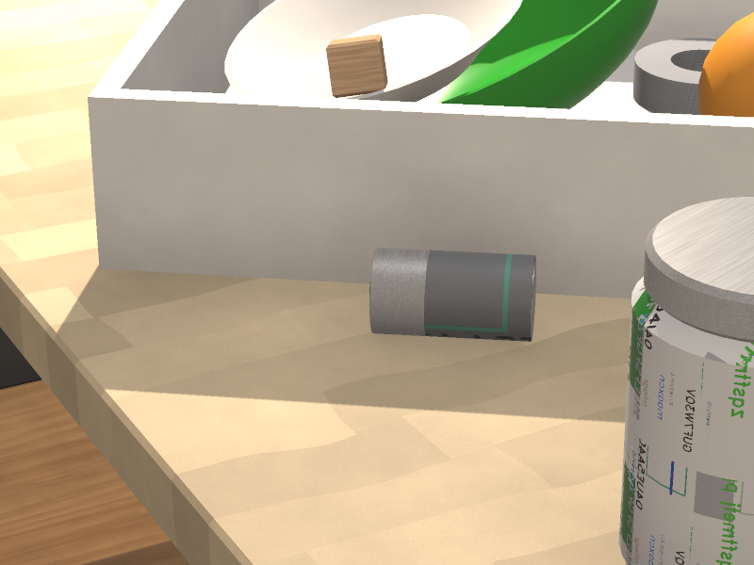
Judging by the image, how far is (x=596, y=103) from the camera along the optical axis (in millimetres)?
1026

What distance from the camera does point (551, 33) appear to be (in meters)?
1.016

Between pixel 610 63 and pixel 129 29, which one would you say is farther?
pixel 129 29

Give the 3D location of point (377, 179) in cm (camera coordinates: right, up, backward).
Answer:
(0.0, 4.1, -83.1)

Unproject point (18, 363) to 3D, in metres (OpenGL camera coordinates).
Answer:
(-0.366, -0.082, -2.155)

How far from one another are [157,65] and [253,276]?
10.9 cm

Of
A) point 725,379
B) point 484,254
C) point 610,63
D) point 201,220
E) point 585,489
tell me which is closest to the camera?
point 725,379

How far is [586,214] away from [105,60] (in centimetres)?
36.1

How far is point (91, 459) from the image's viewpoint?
2034mm

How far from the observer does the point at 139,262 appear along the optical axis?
33.92 inches

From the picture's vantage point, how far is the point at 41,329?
2.701 ft

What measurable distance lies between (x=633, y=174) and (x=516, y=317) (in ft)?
0.254

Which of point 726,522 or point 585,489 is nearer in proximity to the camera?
point 726,522

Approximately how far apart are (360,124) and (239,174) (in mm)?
54

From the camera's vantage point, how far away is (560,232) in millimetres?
829

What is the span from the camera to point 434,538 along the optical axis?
0.680 metres

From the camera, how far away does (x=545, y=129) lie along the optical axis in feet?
2.663
